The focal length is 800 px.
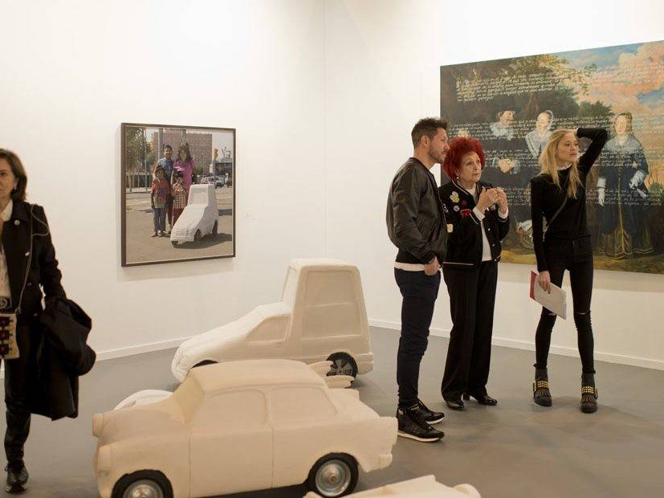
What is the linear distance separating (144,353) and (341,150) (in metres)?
2.97

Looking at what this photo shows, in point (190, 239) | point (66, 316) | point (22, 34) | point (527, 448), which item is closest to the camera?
point (66, 316)

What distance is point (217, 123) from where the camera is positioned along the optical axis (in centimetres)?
740

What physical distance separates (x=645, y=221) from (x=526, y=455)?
2770mm

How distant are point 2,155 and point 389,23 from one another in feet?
16.9

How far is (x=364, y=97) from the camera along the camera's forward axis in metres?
8.09

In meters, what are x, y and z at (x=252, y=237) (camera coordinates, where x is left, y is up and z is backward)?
(0.78, 0.11, -7.78)

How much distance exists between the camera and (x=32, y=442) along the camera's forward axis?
4.42 metres

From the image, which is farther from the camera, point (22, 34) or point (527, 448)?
point (22, 34)

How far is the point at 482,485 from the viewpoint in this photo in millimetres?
3800

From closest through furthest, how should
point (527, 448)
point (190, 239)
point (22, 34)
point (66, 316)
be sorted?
point (66, 316)
point (527, 448)
point (22, 34)
point (190, 239)

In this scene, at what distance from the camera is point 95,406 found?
5205mm

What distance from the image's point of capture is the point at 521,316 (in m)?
7.02

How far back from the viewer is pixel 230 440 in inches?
132

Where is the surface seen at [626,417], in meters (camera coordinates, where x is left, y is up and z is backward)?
(-1.82, -1.04, -4.92)

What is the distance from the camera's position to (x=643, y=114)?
20.2 feet

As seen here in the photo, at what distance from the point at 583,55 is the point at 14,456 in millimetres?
5149

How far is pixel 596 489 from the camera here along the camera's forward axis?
3.76 metres

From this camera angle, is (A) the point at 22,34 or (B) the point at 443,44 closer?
(A) the point at 22,34

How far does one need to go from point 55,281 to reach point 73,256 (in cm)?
283

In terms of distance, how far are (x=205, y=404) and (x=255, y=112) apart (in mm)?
4776

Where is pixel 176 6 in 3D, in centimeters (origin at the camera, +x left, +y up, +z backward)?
(138, 215, -703)

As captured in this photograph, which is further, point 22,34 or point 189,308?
point 189,308
